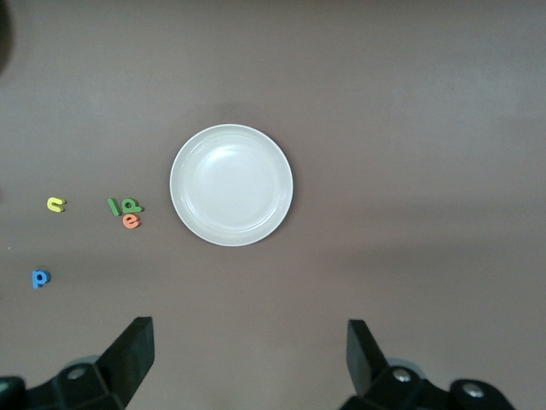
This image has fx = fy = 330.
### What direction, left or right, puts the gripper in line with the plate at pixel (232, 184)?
Left

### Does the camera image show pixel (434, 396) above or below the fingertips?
Below

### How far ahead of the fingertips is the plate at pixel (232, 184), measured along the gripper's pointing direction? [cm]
39.9 cm

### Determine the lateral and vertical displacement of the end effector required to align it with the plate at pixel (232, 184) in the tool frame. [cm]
Left 5.7 cm, up 5.1 cm

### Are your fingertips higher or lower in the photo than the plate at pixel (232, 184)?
Lower

